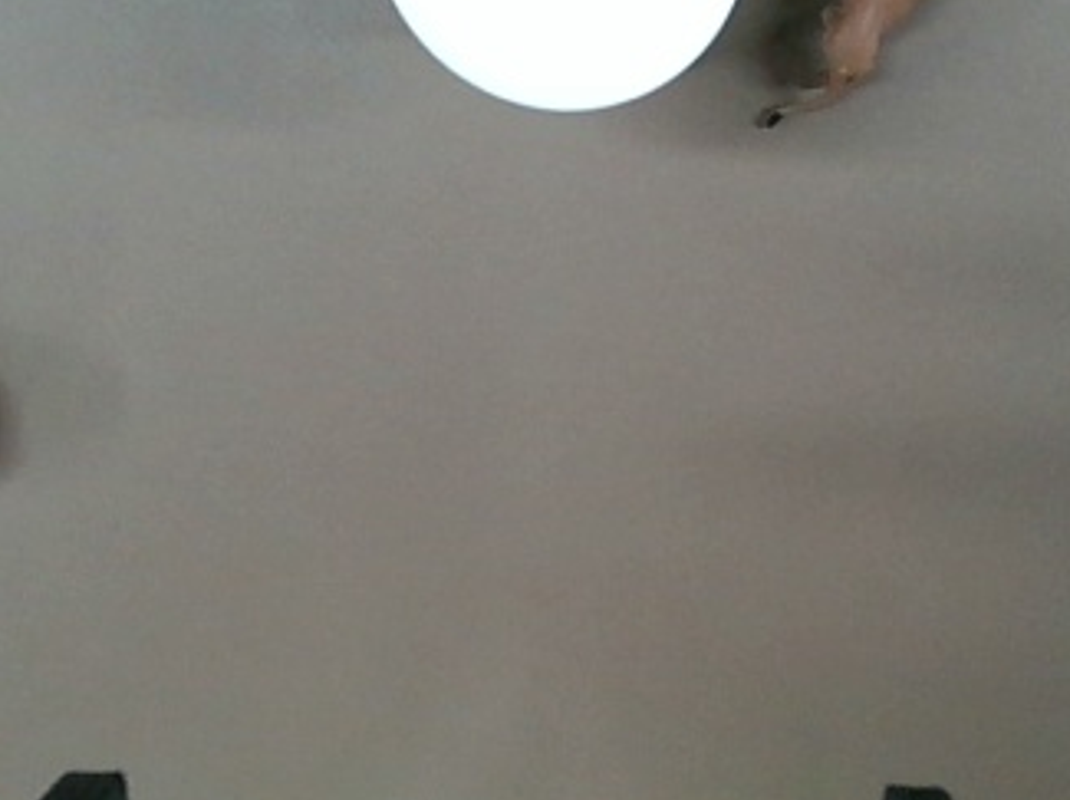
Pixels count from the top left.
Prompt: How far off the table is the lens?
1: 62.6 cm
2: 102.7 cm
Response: 1

